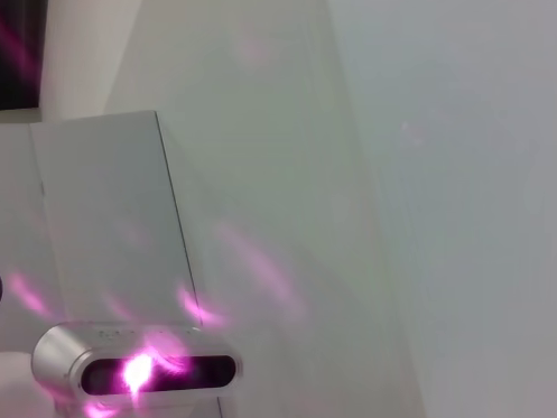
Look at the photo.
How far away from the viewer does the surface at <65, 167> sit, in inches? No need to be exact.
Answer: The z-distance from the camera to the surface at <65, 167> is 56 in.
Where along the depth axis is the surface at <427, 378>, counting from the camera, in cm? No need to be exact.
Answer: Measured from the camera, the surface at <427, 378> is 71 cm away.
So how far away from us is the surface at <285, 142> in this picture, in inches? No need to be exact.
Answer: From the lens, the surface at <285, 142> is about 39 in away.
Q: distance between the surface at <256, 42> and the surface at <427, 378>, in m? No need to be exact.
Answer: From the surface at <256, 42> to the surface at <427, 378> it is 0.56 m.
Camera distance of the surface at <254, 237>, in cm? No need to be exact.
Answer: In camera coordinates, the surface at <254, 237> has a depth of 112 cm.
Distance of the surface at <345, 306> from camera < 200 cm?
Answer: Yes.
